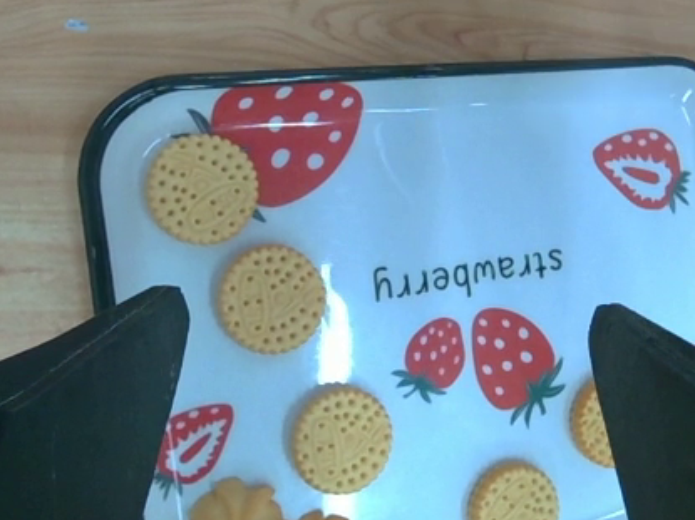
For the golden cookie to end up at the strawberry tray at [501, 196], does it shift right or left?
Right.

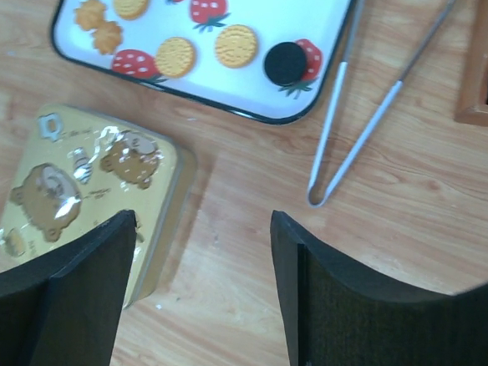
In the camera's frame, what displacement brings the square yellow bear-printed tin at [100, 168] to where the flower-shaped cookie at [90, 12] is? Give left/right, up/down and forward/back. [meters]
Left 0.040 meters, up 0.201 meters and forward 0.083 meters.

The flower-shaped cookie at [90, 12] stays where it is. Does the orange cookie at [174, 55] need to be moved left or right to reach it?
Left.

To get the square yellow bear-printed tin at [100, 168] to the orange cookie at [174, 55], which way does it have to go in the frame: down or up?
Up.

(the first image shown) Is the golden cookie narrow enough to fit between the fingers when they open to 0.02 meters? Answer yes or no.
No.

